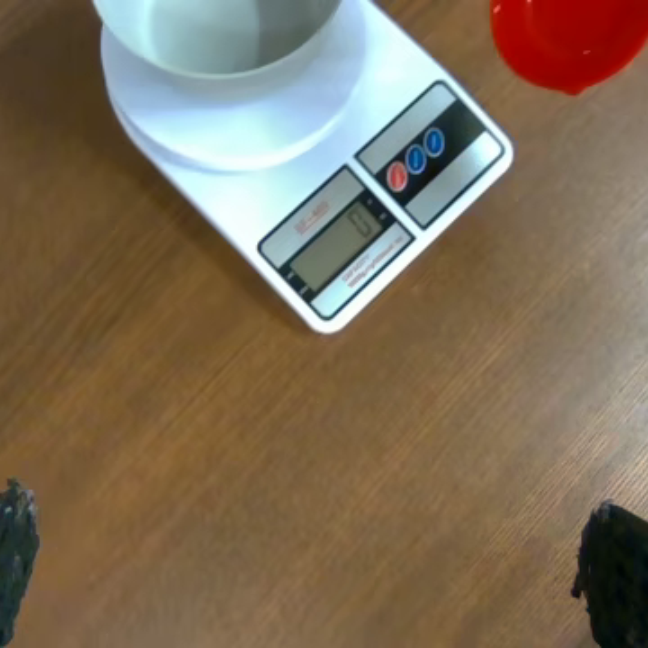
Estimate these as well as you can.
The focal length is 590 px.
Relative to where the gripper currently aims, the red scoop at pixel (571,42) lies 95 millimeters to the right and 72 millimeters up.
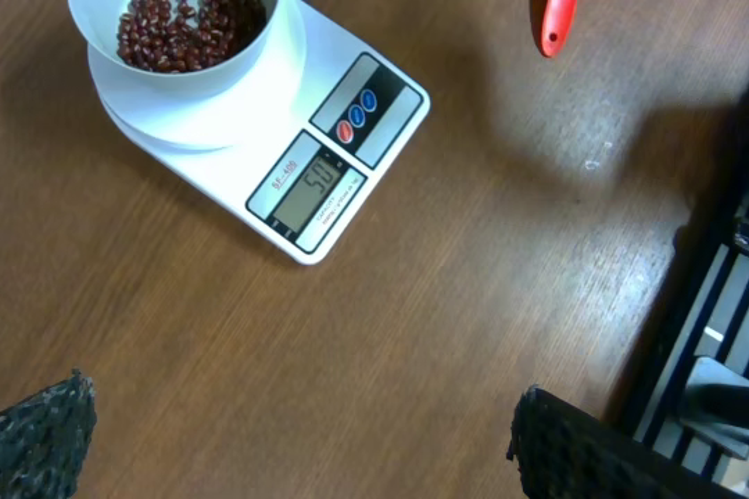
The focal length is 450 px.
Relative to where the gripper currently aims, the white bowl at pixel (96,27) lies 124 millimeters to the left and 75 millimeters up.
